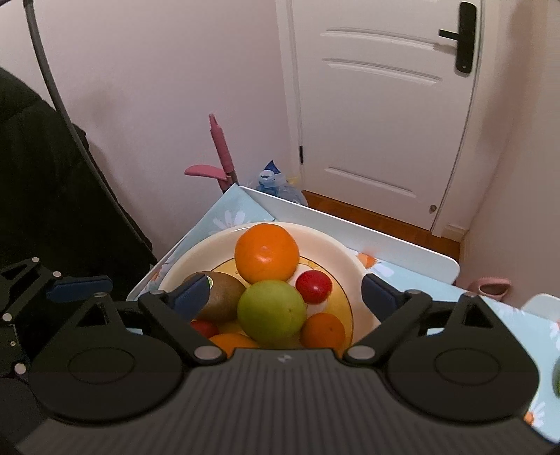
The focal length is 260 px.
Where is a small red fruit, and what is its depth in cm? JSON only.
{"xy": [314, 285], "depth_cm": 22.2}
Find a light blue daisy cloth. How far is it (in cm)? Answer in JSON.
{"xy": [234, 209], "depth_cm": 29.4}
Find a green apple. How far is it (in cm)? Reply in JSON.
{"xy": [271, 308], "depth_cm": 18.1}
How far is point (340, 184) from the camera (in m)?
1.357
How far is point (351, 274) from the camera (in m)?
0.230
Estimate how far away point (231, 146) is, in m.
0.977
